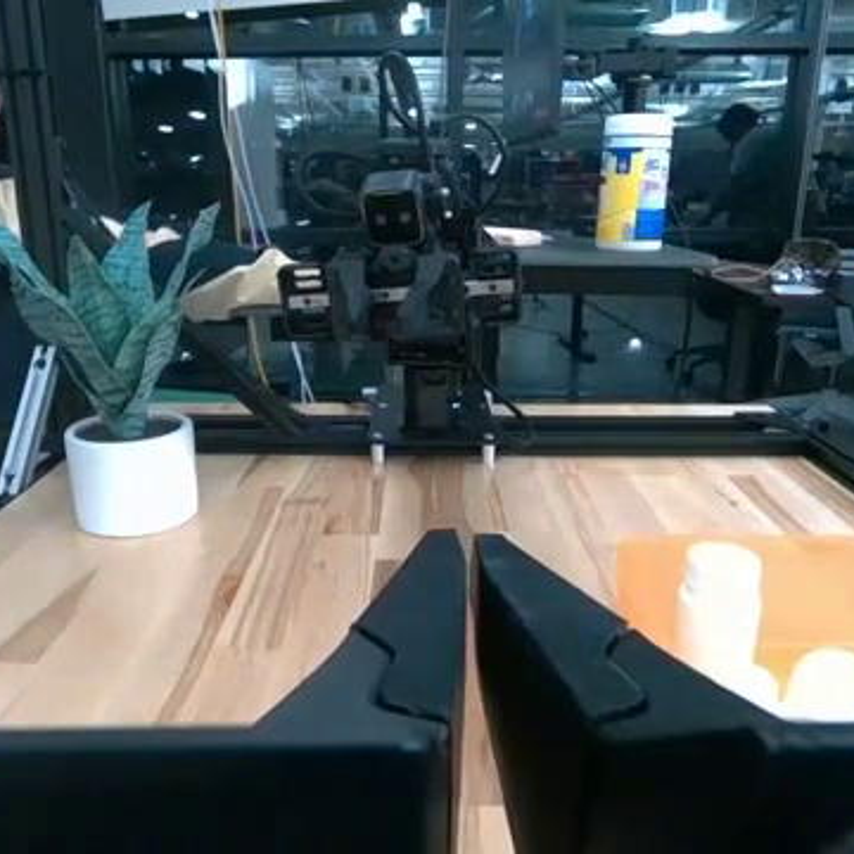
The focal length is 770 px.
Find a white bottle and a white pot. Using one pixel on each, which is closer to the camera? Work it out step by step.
White bottle: pixel (712, 627), depth ≈ 38.3 cm
White pot: pixel (134, 478), depth ≈ 57.3 cm
Comparison: 38.3 < 57.3
Answer: white bottle
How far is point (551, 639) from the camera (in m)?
0.072
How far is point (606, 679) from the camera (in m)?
0.064
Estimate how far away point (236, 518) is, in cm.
61.8
